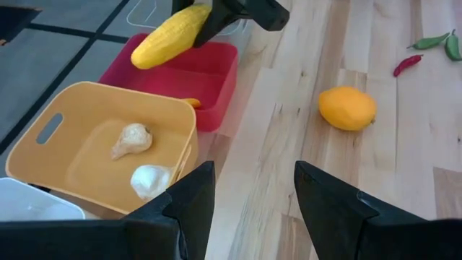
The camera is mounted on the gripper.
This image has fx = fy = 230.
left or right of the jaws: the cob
Left.

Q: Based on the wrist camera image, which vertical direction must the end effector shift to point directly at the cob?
Up.

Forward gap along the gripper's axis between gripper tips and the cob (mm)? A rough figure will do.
185 mm.

